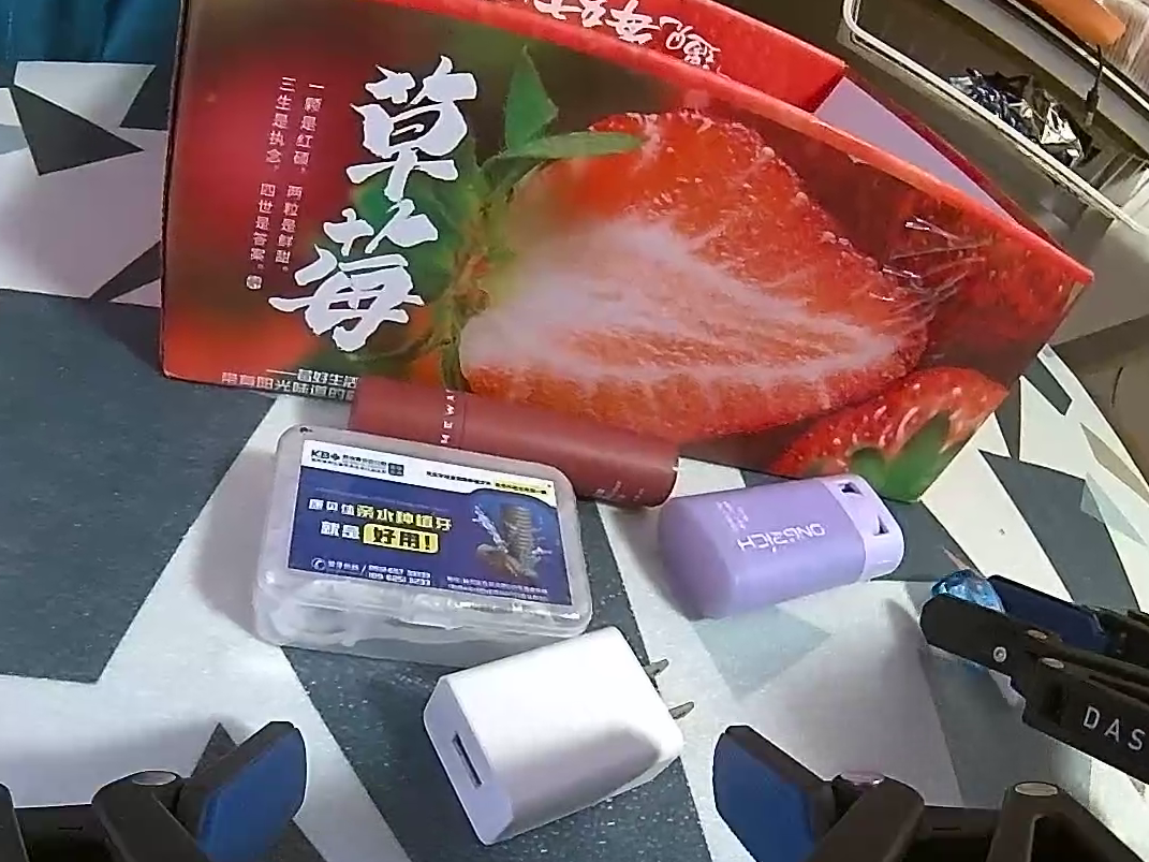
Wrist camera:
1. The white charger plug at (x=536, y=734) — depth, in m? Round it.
0.17 m
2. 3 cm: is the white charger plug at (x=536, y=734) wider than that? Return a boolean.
true
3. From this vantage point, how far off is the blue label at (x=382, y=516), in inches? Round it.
7 in
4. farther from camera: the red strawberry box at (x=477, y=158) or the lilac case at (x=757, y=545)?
the lilac case
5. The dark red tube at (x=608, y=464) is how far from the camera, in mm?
242 mm
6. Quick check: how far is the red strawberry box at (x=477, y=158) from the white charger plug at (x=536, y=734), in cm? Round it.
14 cm
